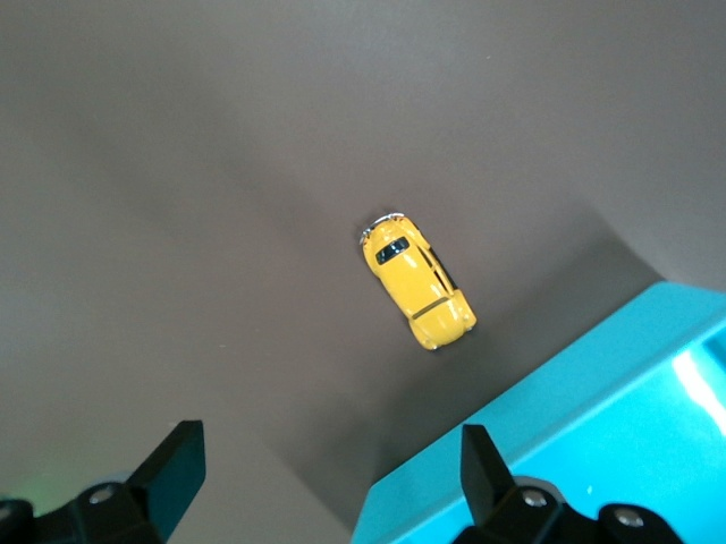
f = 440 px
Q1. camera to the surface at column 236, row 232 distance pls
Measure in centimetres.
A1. ~35.9 cm.

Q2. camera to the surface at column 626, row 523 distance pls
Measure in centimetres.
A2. ~9.3 cm.

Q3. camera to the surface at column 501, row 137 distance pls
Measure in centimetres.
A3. ~31.8 cm.

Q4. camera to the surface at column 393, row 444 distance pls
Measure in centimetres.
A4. ~37.8 cm.

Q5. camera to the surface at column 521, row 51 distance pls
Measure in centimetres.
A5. ~30.4 cm.

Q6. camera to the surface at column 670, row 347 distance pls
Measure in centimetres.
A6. ~23.5 cm.

